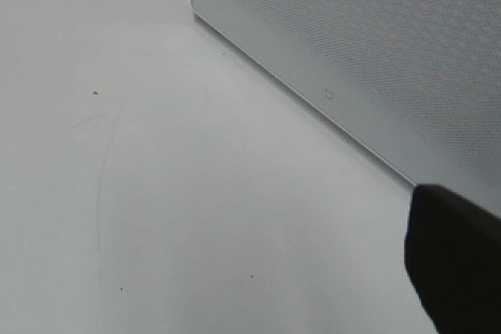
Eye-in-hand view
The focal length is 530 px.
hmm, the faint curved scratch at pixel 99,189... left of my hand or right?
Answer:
left
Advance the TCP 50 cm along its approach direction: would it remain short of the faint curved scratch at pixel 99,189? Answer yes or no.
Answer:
no
